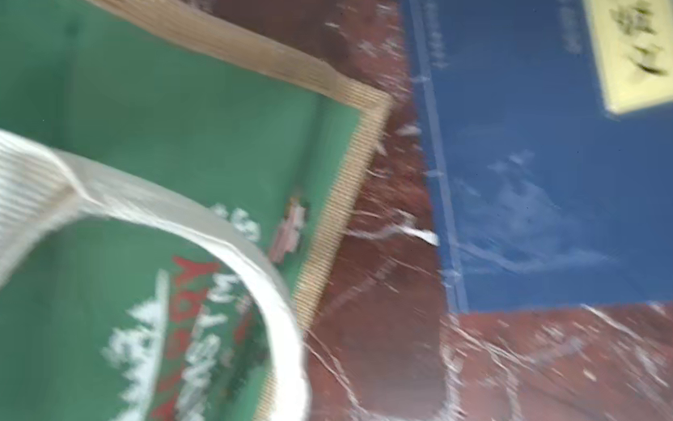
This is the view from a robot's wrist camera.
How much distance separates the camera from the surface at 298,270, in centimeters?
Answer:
32.6 centimeters
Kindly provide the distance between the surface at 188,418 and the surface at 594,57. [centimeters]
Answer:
23.9 centimeters
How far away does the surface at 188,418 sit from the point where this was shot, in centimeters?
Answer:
23.3 centimeters
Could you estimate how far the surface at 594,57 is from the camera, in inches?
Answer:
10.8 inches
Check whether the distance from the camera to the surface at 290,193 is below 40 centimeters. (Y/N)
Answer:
Y
